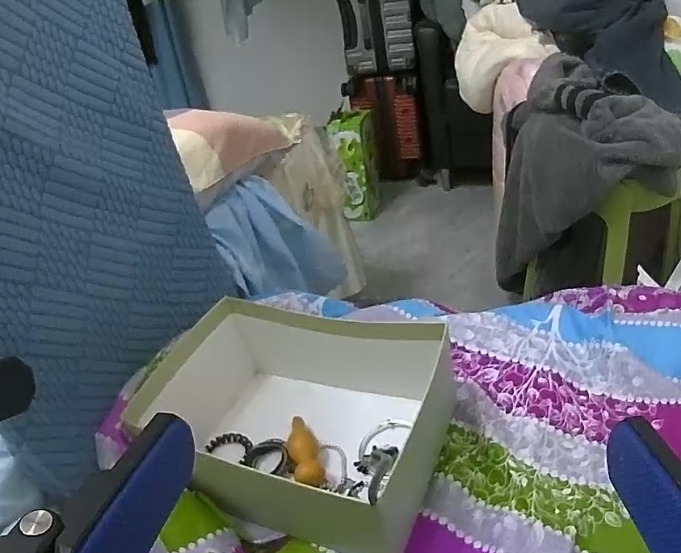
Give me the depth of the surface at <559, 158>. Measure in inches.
31.6 inches from the camera.

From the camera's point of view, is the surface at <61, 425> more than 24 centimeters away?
yes

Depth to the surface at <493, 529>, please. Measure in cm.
It's 34.1 centimeters away.

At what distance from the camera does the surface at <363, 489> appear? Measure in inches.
The camera is 16.1 inches from the surface at <363, 489>.

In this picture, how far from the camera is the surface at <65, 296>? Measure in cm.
The surface at <65, 296> sits about 39.6 centimeters away.

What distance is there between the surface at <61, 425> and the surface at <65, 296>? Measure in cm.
roughly 11.4 centimeters

